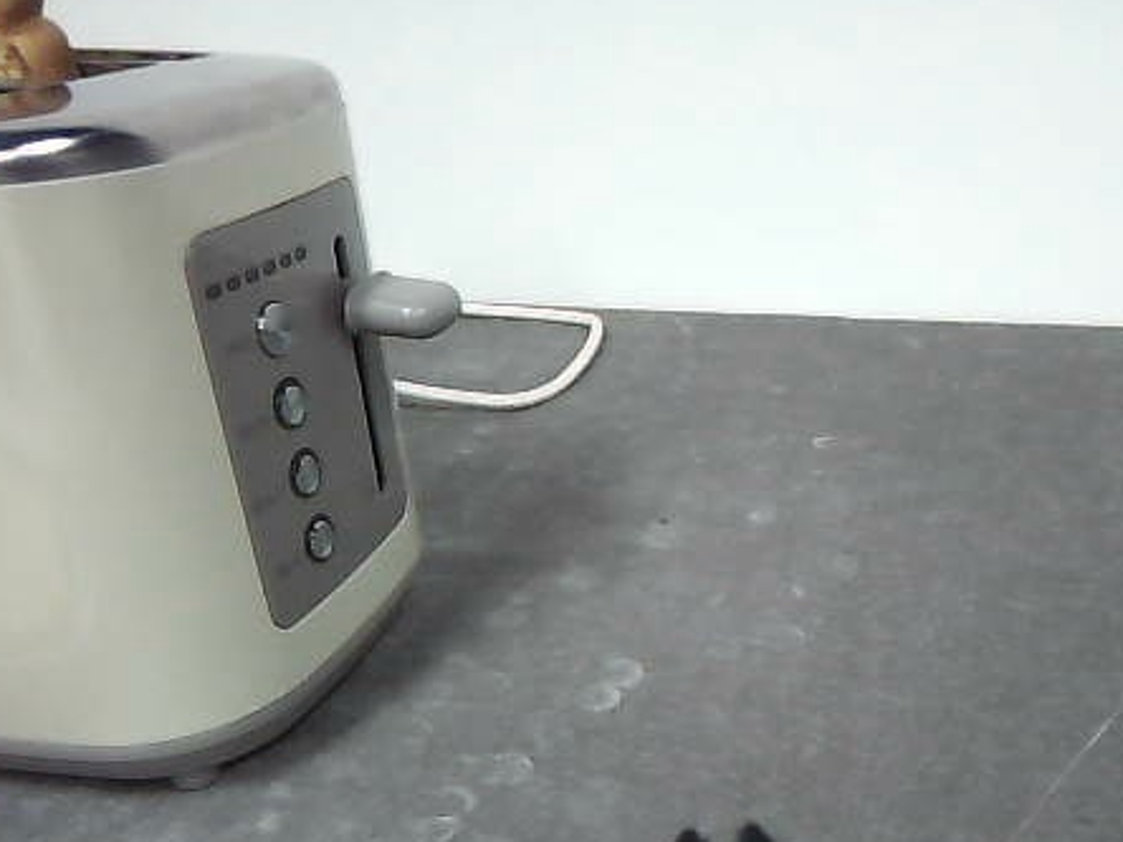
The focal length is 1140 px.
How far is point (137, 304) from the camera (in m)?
0.263
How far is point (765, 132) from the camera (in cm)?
66.2
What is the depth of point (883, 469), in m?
0.518
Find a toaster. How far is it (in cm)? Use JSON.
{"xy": [158, 514], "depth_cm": 28.3}
